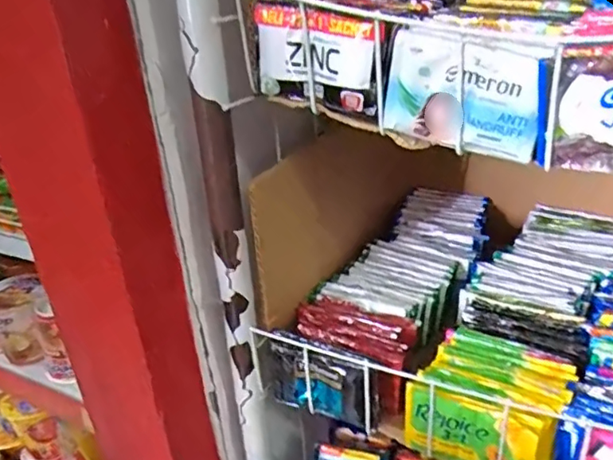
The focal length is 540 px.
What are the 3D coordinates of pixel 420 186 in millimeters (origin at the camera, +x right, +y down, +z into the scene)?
(140, -53, 667)

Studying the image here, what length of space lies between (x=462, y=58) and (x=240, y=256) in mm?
214

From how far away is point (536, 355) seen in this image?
0.42 meters

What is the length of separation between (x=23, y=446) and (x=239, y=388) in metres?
0.68

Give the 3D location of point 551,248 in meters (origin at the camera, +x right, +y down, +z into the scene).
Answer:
(0.258, 0.020, 0.572)

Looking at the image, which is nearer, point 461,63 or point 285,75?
point 461,63

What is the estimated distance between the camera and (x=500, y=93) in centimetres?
30.0

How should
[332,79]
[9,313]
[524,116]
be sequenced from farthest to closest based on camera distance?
[9,313]
[332,79]
[524,116]

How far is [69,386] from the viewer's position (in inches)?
32.40

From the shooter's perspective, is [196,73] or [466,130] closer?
[466,130]

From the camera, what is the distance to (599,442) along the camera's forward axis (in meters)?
0.35

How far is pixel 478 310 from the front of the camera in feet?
1.57

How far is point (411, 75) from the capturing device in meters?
0.32

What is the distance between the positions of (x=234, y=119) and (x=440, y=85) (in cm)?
14.4

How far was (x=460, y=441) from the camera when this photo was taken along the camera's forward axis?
1.300 feet

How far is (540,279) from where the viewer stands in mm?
527

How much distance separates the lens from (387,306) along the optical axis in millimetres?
493

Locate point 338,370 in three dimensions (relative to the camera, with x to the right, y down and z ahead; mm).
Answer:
(25, 110, 425)

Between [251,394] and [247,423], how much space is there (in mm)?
43

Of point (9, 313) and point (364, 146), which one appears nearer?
point (364, 146)

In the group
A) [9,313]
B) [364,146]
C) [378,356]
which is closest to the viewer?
[378,356]

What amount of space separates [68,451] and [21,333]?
0.22 m

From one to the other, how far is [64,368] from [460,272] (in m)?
0.60
